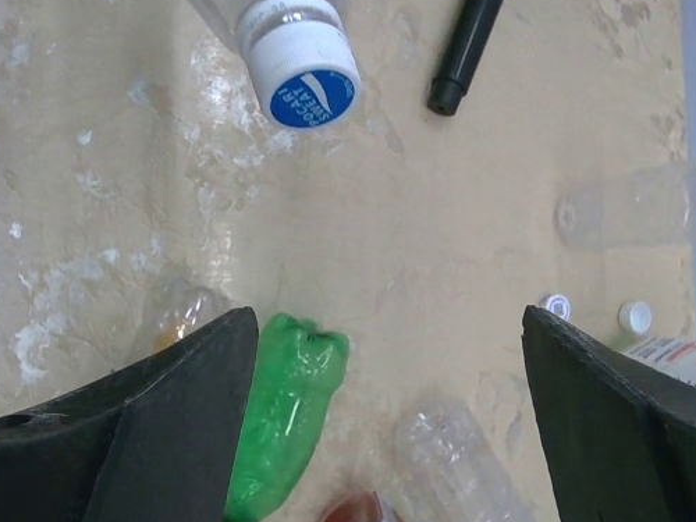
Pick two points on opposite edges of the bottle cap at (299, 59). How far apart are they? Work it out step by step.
True size ~ 2.8 cm
Edges: (251, 77), (347, 43)
Size in pixels = sqrt((347 - 251)**2 + (77 - 43)**2) = 102 px
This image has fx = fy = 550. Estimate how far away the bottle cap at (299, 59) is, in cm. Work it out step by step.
Distance = focal length * true size / size in pixels = 550 * 2.8 / 102 = 15.1 cm
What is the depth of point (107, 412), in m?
0.078
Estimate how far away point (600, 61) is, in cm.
55.5
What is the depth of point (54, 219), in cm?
33.6
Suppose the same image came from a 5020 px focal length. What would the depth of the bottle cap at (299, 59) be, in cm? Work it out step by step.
Distance = focal length * true size / size in pixels = 5020 * 2.8 / 102 = 137.8 cm
